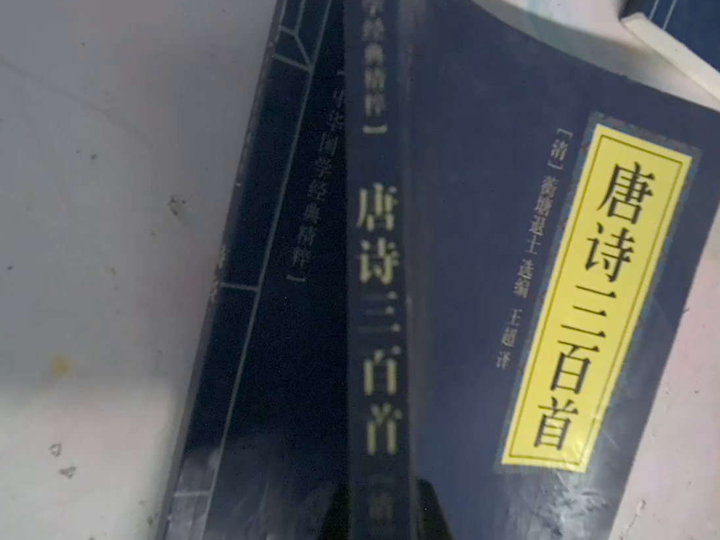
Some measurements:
[request] With x increasing rightward, is the step dx from the image centre to the cover near (537, 178) positive?
[reply] yes
[request] Because of the cover near (537, 178), which side of the frame is the risky lane, right or left?
[reply] right
